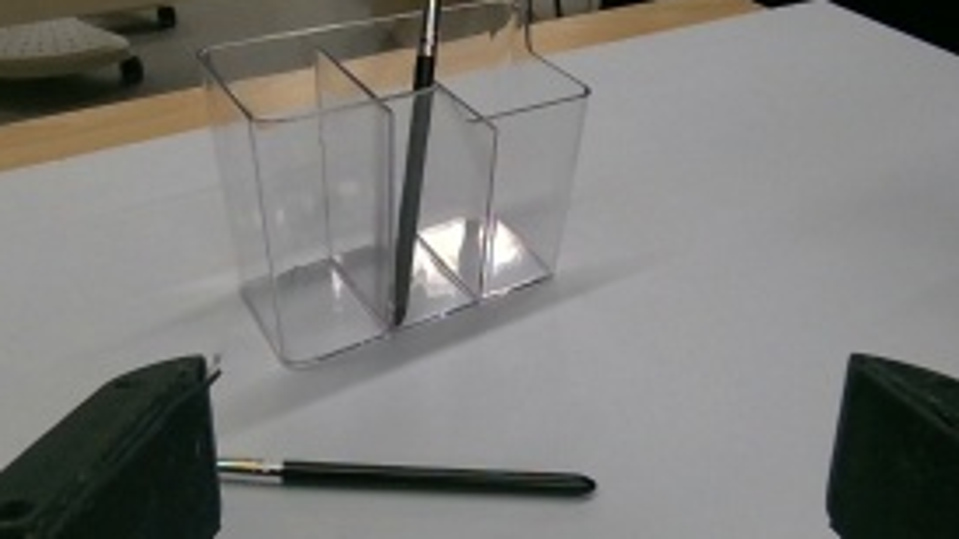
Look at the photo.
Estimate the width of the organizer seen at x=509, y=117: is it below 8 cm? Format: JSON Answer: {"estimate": false}
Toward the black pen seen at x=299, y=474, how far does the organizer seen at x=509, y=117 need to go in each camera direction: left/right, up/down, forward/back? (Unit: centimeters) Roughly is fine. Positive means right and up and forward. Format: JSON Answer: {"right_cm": -7, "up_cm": -12, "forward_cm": -1}
